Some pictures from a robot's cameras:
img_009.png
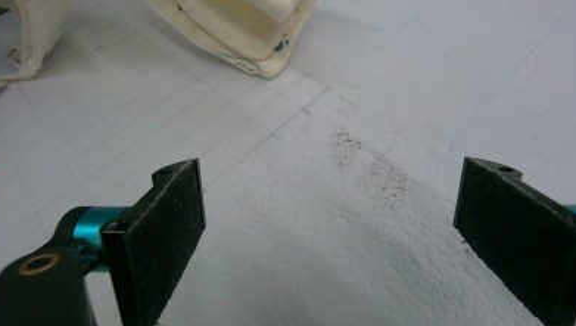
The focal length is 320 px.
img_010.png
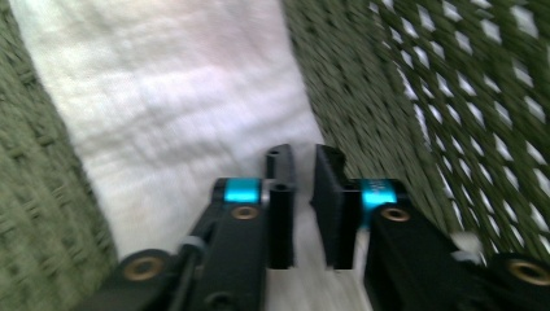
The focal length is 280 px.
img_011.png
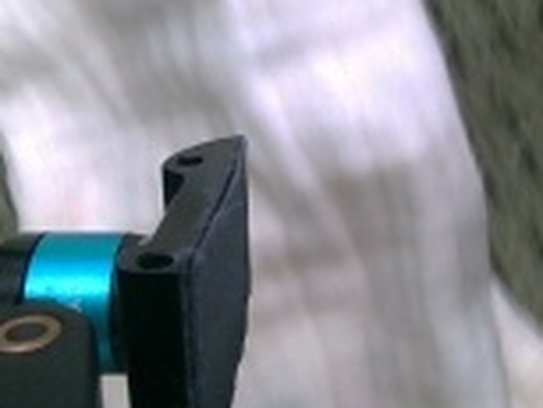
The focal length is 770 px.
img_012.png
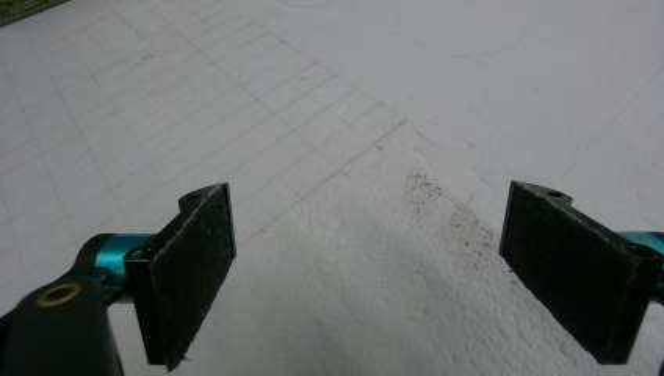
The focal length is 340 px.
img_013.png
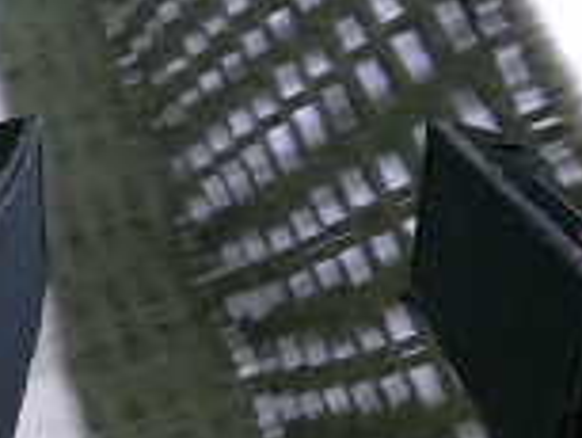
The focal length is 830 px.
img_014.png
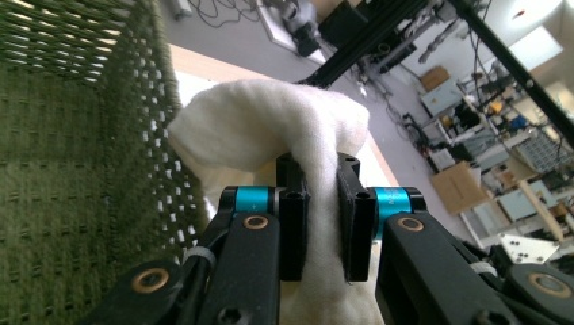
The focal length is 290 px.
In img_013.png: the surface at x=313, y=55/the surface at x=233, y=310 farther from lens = surface at x=233, y=310
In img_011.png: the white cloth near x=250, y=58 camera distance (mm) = 133
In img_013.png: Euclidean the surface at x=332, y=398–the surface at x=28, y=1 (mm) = 129
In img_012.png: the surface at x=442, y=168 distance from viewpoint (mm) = 163
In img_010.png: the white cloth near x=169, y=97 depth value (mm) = 111
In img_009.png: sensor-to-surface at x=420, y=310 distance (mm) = 115
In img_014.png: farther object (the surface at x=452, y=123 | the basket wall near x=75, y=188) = surface at x=452, y=123
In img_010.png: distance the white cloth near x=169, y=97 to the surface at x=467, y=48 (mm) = 108
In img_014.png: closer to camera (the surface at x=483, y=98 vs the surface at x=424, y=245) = surface at x=424, y=245
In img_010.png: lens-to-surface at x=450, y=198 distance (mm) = 135
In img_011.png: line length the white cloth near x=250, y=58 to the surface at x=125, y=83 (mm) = 23
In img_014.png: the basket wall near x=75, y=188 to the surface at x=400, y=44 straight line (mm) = 3753
